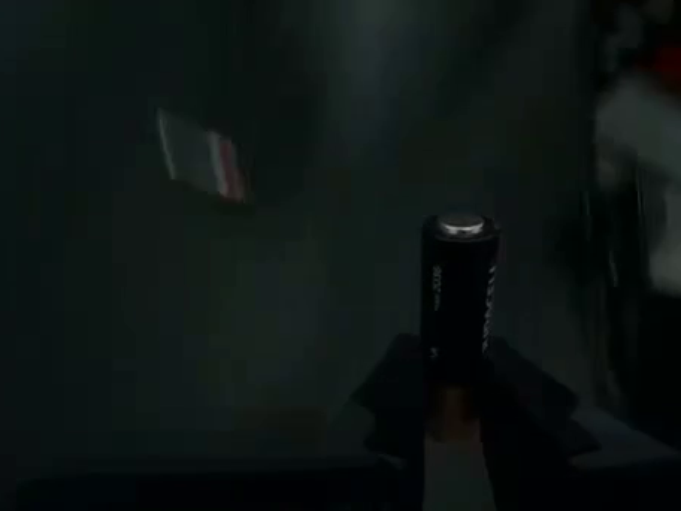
The real width of the dark battery is roughly 0.5 inches.
The maximum extent of the dark battery is roughly 1.3 inches.
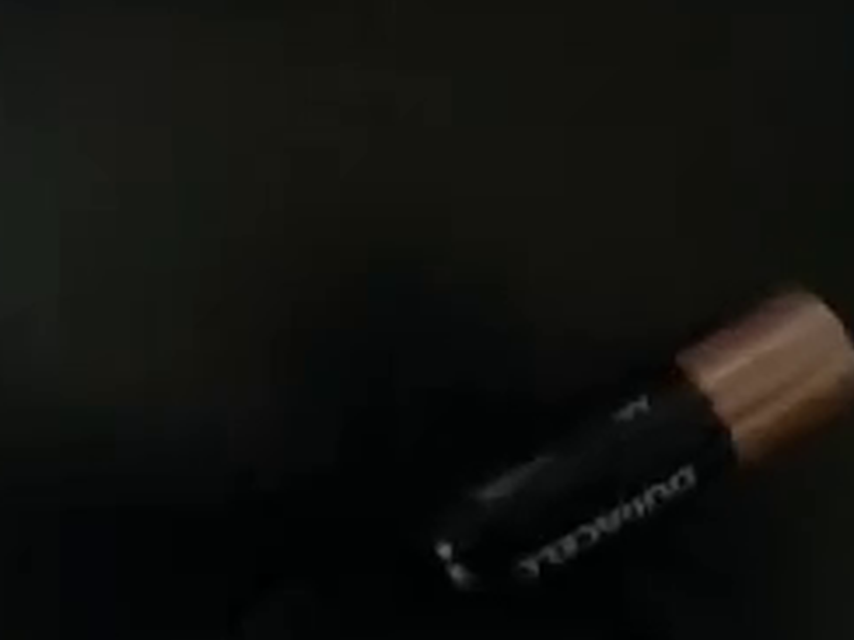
The real width of the copper-tipped battery is roughly 0.5 inches.
The maximum extent of the copper-tipped battery is roughly 2.2 inches.
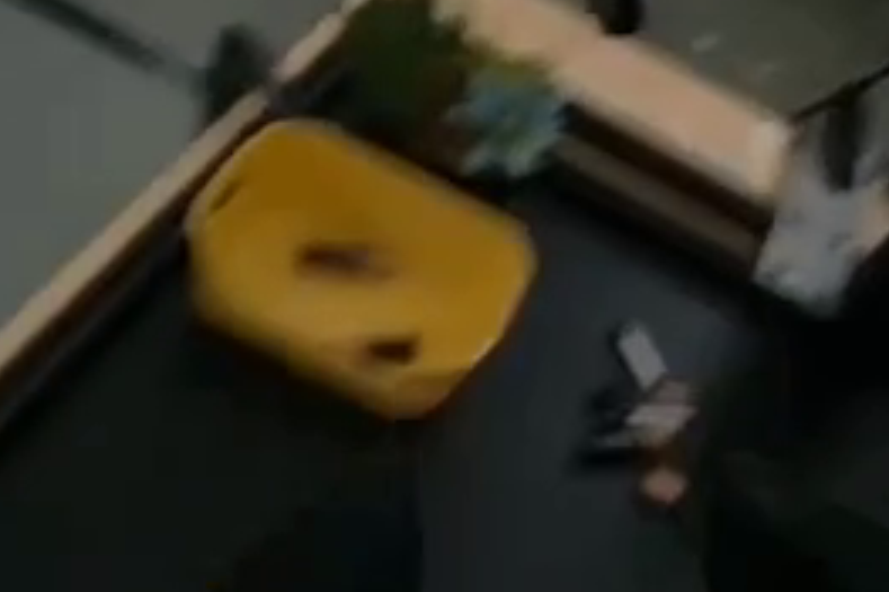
The real width of the yellow tray is roughly 6.3 inches.
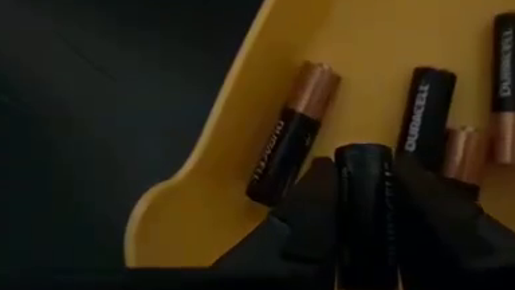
The real width of the Duracell battery located at (317, 81) is roughly 0.5 inches.
